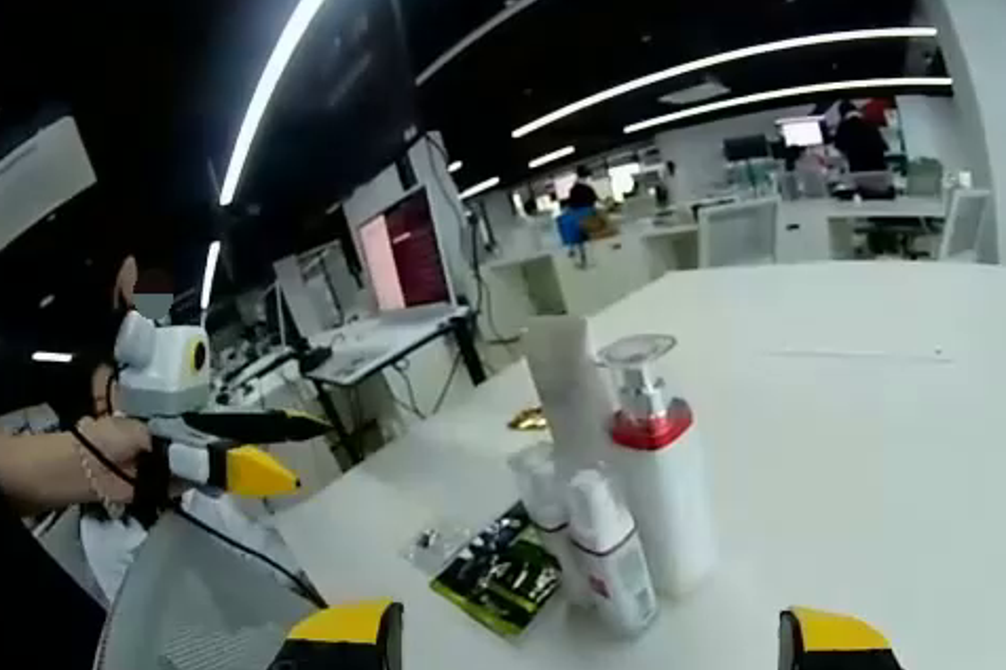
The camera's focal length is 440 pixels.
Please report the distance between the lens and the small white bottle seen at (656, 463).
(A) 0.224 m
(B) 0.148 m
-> A
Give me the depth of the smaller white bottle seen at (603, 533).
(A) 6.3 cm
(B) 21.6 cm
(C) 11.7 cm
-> B
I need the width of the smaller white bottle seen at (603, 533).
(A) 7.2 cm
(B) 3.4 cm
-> B
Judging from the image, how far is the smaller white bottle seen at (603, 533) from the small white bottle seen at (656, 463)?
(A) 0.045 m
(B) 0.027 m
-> A
